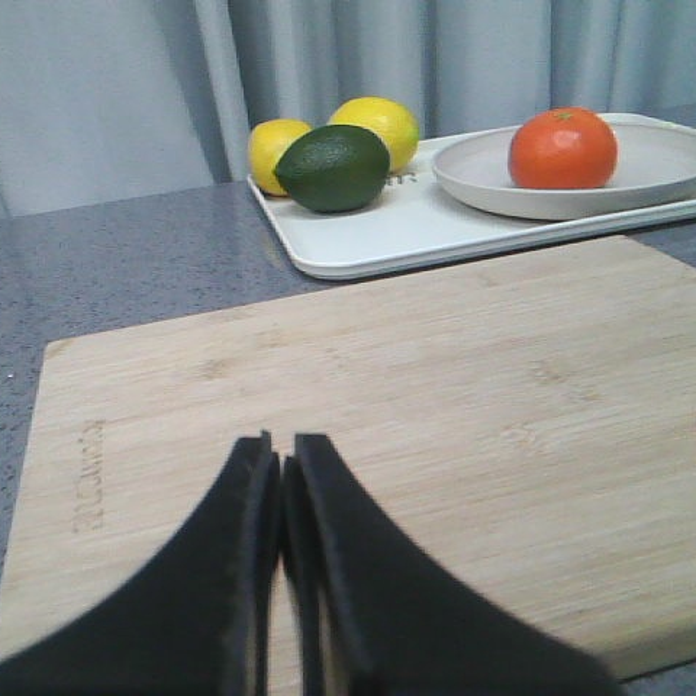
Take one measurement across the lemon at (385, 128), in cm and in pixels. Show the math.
Actual size ≈ 7.2 cm
Opposite edges: (350, 101), (415, 151)
Apparent size = √((415 - 350)² + (151 - 101)²) = 82 px
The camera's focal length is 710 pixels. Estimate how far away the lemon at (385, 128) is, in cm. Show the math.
Distance = focal length × actual size / apparent size = 710 × 7.2 / 82 = 62.3 cm
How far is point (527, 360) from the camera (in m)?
0.30
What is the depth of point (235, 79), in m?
0.65
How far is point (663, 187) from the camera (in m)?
0.44
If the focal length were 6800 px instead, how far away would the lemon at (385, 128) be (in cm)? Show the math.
Distance = focal length × actual size / apparent size = 6800 × 7.2 / 82 = 597.1 cm
